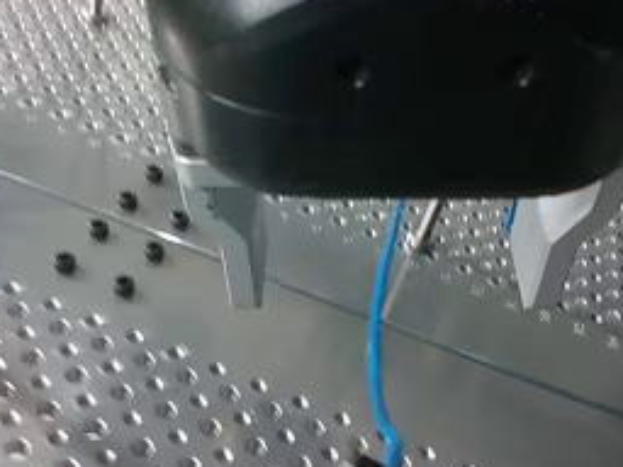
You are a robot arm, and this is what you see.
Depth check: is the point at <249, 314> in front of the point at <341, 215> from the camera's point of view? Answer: yes
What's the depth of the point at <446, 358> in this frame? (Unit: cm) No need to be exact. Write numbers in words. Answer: thirty-seven centimetres
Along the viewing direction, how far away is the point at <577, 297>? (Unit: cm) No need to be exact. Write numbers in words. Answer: forty-four centimetres
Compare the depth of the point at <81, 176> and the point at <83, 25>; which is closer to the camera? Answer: the point at <81, 176>
